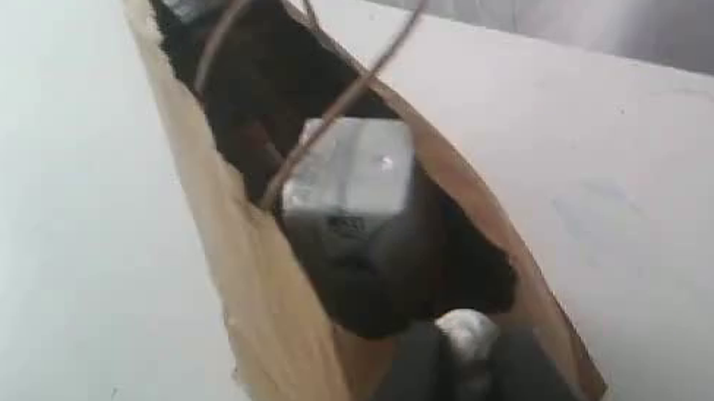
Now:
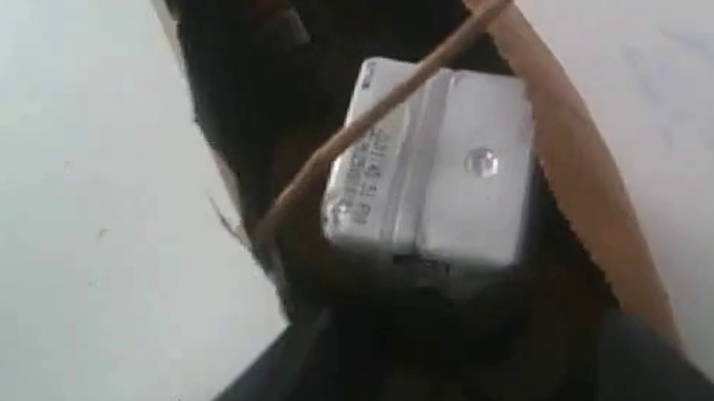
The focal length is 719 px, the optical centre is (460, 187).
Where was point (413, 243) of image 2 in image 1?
[339, 207]
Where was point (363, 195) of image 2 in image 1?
[307, 186]
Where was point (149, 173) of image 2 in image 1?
[148, 328]
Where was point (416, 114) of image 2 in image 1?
[338, 146]
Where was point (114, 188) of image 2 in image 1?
[117, 343]
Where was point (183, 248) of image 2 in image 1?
[175, 385]
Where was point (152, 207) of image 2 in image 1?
[149, 355]
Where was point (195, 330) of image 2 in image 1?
out of view
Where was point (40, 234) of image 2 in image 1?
[49, 387]
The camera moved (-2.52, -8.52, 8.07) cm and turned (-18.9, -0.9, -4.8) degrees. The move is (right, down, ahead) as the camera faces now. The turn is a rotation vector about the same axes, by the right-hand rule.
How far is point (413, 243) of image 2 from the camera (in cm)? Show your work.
Match in image 1: (339, 207)
Lens distortion: small
Without the rotation = (339, 207) rotated by (18.9, 0.9, 4.8) degrees = (354, -47)
Parallax in y = -47 - 243 = -290 px
Pixels from centre = -47 - 187 = -234 px
Depth = (focal length · move down - pixels from centre · move ahead) / parallax = (719 · (-8.52) - (-234) · 8.07) / (-290) = (-6125.88 - (-1888.38)) / (-290) = -4237.5 / (-290) = 14.6 cm
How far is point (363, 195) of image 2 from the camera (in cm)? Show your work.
Match in image 1: (307, 186)
Lens distortion: small
Without the rotation = (307, 186) rotated by (18.9, 0.9, 4.8) degrees = (321, -73)
Parallax in y = -73 - 195 = -268 px
Pixels from centre = -73 - 187 = -260 px
Depth = (focal length · move down - pixels from centre · move ahead) / parallax = (719 · (-8.52) - (-260) · 8.07) / (-268) = (-6125.88 - (-2098.2)) / (-268) = -4027.68 / (-268) = 15.0 cm
